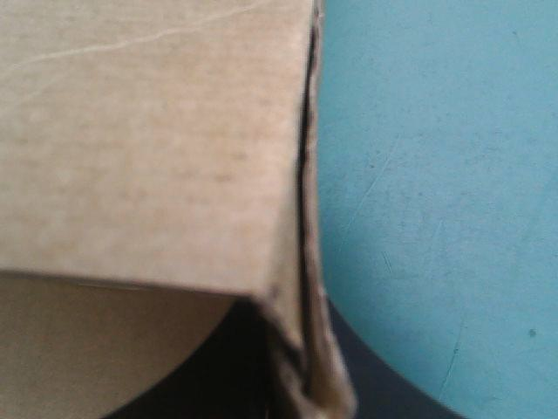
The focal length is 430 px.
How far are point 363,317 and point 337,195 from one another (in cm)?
6.8

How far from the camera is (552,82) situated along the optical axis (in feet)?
0.791

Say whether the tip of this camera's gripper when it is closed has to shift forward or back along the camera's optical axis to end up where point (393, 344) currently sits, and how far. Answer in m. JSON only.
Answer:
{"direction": "forward", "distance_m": 0.098}

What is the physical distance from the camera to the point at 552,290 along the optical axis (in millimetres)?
214

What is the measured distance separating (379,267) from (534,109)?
0.398ft

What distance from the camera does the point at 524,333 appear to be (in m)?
0.211

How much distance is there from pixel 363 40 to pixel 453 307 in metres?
0.166

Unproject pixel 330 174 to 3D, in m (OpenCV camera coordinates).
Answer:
(0.031, -0.009, 0.251)

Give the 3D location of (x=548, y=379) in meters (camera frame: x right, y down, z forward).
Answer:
(0.127, 0.089, 0.204)

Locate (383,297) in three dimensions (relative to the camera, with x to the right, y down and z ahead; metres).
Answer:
(0.055, 0.057, 0.227)

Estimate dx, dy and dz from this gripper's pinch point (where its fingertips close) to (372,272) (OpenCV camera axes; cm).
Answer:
(4.9, 1.3, 10.9)

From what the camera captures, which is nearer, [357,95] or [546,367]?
[546,367]

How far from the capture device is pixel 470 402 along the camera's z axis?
8.11 inches

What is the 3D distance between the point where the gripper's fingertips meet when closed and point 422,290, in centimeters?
12.8

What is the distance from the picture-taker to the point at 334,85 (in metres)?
0.267

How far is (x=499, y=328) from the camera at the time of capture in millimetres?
214

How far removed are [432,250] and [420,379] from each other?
0.064m

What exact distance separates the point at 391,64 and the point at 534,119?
0.278 ft

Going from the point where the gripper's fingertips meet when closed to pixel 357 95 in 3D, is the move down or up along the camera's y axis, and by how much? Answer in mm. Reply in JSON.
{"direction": "up", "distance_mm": 89}

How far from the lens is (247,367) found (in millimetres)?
74

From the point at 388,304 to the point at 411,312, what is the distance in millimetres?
12

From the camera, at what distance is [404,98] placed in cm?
25.5

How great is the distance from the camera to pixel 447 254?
227 millimetres
